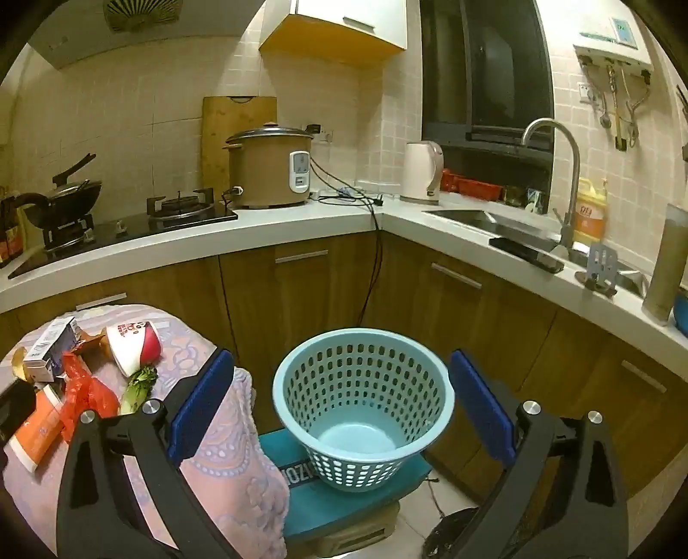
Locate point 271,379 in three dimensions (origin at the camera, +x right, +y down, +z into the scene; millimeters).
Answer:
(-218, 301, 743)

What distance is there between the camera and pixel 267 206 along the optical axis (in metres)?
0.723

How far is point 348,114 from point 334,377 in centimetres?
120.5

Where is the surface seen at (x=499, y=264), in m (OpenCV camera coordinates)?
(0.305, -0.030, 0.456)

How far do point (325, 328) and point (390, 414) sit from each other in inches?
13.57

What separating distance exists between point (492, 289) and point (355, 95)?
3.849ft

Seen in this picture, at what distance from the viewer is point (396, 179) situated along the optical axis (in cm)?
120.2

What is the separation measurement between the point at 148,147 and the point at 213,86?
35.7cm

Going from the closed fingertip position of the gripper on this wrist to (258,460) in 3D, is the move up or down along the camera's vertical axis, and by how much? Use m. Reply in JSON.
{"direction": "down", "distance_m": 0.169}

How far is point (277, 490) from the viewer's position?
0.747 ft

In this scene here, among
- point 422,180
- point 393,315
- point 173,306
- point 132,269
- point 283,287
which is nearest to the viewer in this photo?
point 132,269

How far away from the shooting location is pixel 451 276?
581 millimetres

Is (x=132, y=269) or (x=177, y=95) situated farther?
(x=177, y=95)

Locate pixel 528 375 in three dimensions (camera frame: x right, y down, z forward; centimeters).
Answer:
(39.4, 20.4, 43.8)

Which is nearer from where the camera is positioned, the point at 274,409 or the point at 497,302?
the point at 497,302

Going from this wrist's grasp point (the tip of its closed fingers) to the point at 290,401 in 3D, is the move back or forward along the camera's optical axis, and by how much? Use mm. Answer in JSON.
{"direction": "forward", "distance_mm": 255}

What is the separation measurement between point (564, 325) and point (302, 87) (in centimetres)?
128.4

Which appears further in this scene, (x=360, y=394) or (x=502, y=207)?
(x=502, y=207)

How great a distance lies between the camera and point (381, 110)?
103.1 cm

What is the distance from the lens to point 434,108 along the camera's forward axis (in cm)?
117.6

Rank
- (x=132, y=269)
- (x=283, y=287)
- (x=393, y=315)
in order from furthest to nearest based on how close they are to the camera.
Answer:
(x=393, y=315) → (x=283, y=287) → (x=132, y=269)

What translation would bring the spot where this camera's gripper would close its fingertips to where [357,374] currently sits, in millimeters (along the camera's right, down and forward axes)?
(28, 156, 390)

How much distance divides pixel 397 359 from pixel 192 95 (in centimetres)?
115.8

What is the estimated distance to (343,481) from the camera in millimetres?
359

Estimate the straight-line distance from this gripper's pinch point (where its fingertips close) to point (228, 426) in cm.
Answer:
21.1

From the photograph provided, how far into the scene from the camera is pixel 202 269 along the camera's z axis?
519 millimetres

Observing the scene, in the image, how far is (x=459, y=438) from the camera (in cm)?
62.3
